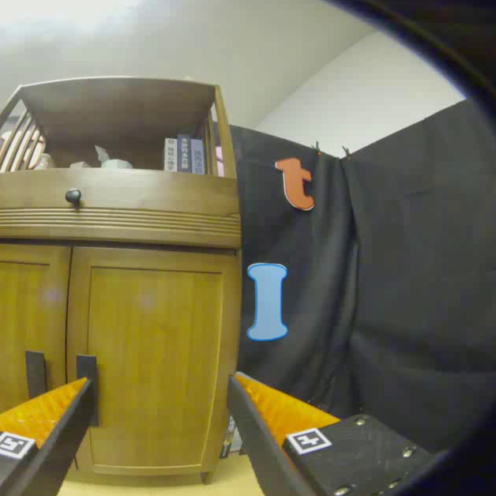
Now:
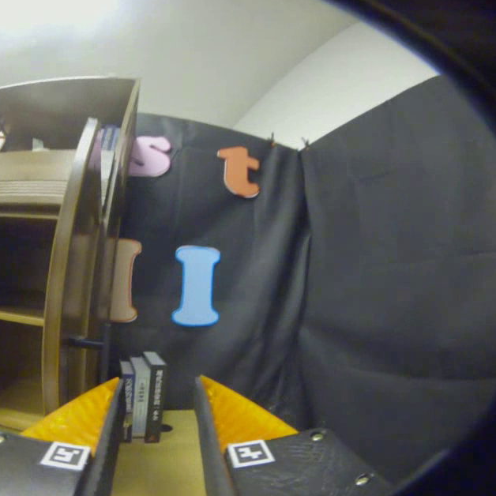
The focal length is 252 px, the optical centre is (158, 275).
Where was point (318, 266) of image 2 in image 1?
[368, 277]
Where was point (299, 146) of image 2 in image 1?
[341, 155]
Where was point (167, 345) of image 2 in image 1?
[244, 361]
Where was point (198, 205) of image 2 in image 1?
[263, 220]
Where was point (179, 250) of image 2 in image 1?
[251, 268]
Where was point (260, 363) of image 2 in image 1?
[321, 370]
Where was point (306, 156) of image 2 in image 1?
[348, 166]
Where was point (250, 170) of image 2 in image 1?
[305, 182]
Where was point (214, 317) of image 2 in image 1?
[284, 330]
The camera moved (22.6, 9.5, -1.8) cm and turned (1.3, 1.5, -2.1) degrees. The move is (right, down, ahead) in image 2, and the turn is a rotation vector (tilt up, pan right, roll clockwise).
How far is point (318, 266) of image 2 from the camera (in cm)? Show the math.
Match in image 1: (368, 277)
Lens distortion: too large to triangulate
Estimated depth: about 78.1 cm
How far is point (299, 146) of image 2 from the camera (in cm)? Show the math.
Match in image 1: (341, 155)
Lens distortion: too large to triangulate
Estimated depth: about 106.3 cm
